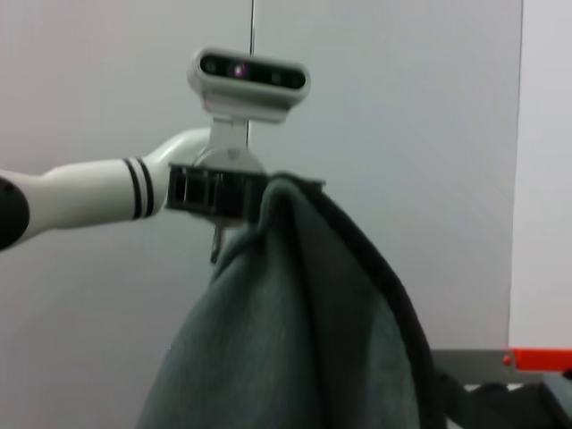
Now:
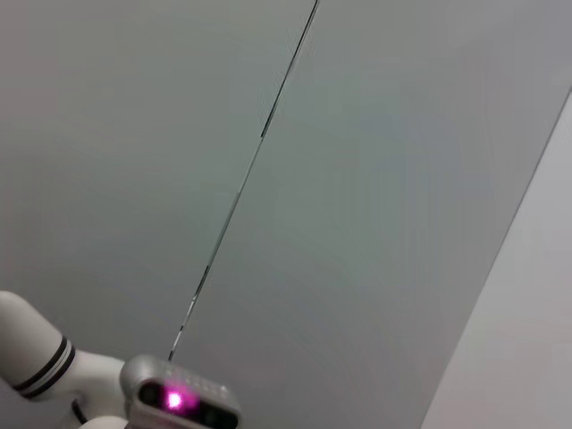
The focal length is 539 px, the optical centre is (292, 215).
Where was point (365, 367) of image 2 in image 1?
[432, 266]
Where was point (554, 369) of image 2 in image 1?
out of view
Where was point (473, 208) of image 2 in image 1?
[475, 76]
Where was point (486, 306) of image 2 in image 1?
[525, 164]
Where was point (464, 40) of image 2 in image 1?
out of view
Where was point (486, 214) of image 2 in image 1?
[490, 78]
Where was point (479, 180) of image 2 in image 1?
[470, 48]
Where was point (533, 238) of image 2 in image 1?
[543, 79]
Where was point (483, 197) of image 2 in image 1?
[480, 63]
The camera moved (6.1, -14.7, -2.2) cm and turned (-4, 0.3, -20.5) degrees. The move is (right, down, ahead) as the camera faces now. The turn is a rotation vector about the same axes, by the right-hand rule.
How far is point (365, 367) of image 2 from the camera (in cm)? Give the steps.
Match in image 1: (432, 266)
Lens distortion: small
With the camera's turn undone = (432, 266) rotated by (4, -0.3, 20.5) degrees = (408, 274)
Disparity in y = 274 - 367 = -93 px
Pixels from centre = 274 - 215 = 59 px
Depth = (focal length * move down - pixels from centre * move ahead) / disparity = (539 * (-14.7) - 59 * (-2.2)) / (-93) = (-7923.3 - (-129.8)) / (-93) = -7793.5 / (-93) = 83.8 cm
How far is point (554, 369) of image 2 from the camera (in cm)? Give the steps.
Match in image 1: out of view, so can't triangulate
Depth ~ 69.1 cm
